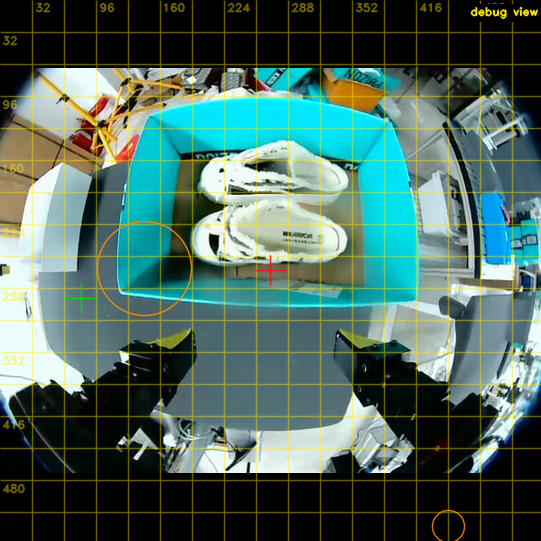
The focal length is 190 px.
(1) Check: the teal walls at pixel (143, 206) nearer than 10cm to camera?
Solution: No
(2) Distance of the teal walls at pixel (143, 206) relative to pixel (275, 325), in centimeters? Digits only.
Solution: 31.2
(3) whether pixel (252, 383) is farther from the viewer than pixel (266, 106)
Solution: Yes
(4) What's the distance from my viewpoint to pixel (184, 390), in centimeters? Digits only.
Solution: 35.1
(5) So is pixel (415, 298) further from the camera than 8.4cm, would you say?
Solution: Yes
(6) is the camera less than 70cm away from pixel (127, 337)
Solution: Yes
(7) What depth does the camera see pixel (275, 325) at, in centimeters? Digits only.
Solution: 35.5
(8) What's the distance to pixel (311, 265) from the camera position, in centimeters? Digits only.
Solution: 34.4
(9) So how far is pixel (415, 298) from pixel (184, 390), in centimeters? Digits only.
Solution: 49.4
